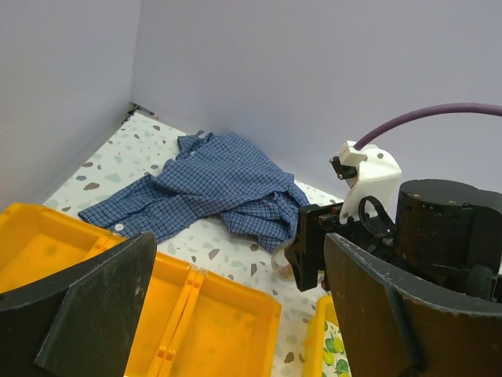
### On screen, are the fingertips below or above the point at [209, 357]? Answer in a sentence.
The fingertips appear above the point at [209, 357] in the image.

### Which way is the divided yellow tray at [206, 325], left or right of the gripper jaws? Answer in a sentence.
The answer is left.

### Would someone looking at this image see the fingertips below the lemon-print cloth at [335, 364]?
No.

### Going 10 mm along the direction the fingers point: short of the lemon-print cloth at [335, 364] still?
yes

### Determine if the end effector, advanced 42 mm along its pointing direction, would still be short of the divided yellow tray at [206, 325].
yes

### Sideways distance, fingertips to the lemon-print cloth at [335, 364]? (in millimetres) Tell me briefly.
Best guess: 124 mm to the right.

